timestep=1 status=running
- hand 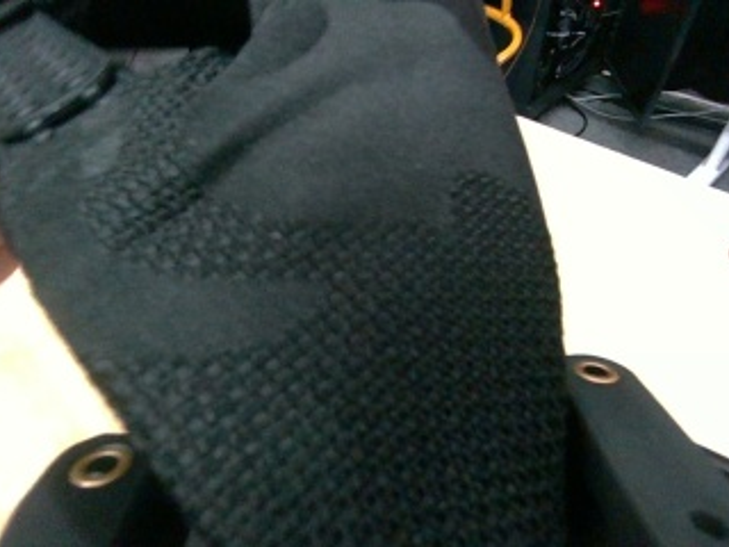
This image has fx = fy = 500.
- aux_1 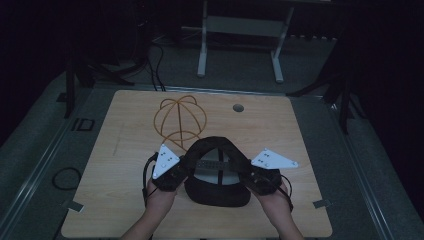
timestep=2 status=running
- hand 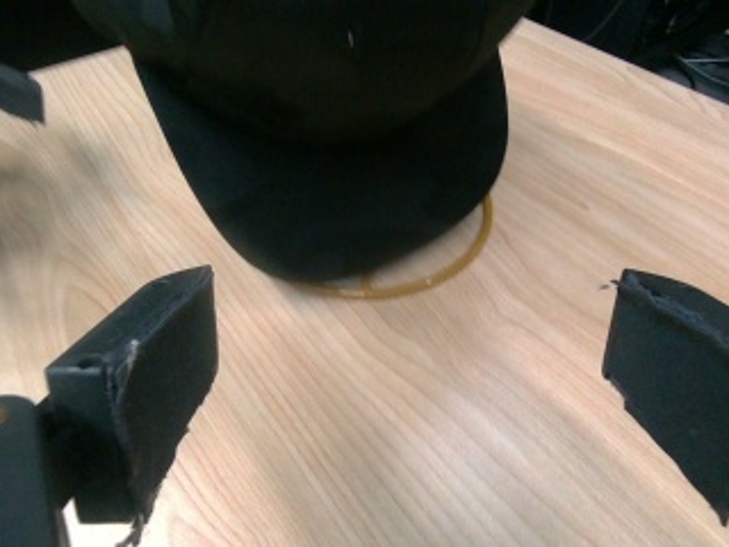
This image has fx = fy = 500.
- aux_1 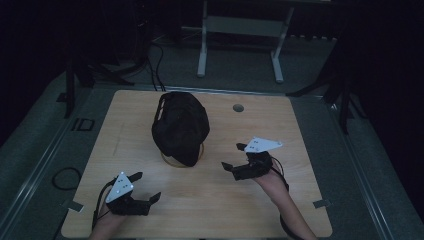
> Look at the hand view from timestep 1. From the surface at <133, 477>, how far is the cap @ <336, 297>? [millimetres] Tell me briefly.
About 38 millimetres.
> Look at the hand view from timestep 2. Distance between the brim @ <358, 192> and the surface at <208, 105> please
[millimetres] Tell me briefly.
78 millimetres
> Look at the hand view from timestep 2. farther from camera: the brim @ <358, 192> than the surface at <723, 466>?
Yep
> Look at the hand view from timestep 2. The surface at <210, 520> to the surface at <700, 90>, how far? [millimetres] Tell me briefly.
Just about 1868 millimetres.
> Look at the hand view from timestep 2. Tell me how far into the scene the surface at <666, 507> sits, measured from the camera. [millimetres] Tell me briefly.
Depth: 197 millimetres.
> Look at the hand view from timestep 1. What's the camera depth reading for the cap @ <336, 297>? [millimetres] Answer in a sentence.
That's 60 millimetres.
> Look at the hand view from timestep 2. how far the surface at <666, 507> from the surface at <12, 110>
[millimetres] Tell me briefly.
Around 381 millimetres.
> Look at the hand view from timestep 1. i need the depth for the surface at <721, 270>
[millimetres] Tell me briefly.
Around 387 millimetres.
